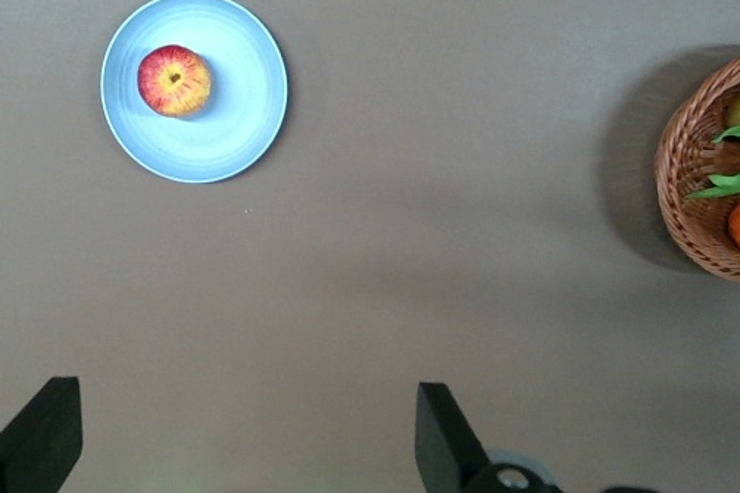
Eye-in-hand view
true width of the small round red apple:
7.0 cm.
the blue plate depth estimate:
63.2 cm.
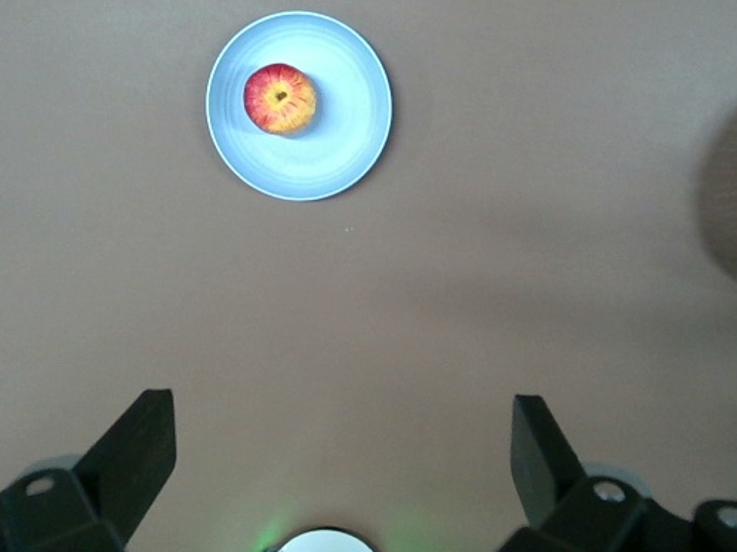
true width of the light blue plate at (311, 165):
20.1 cm.
the small round red apple depth estimate:
57.4 cm.
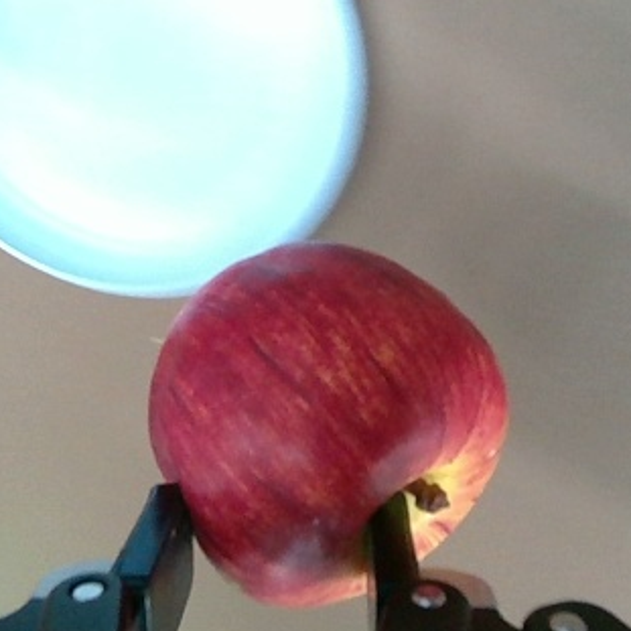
true width of the apple:
6.6 cm.
the apple depth estimate:
13.6 cm.
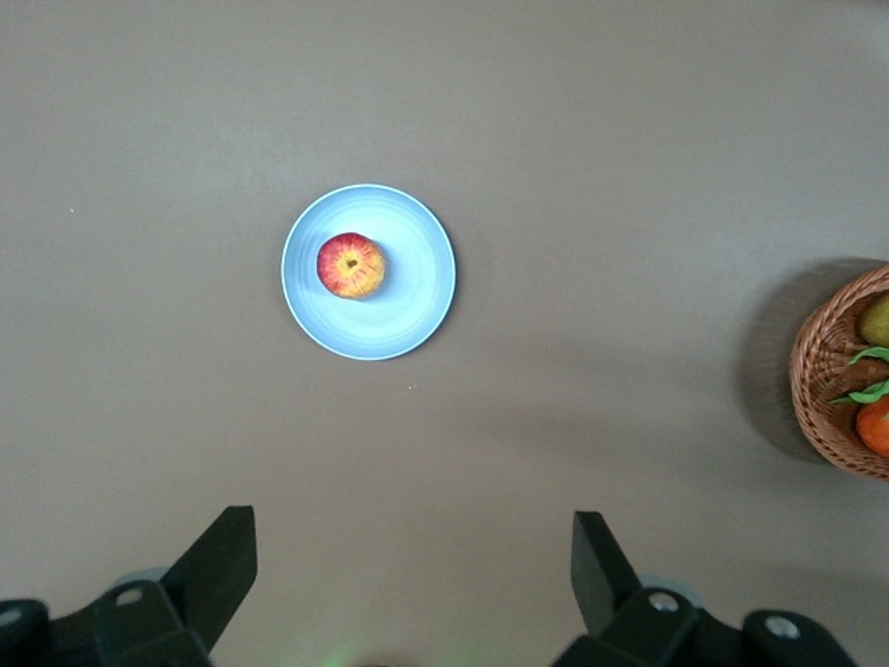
the light blue plate depth estimate:
64.1 cm.
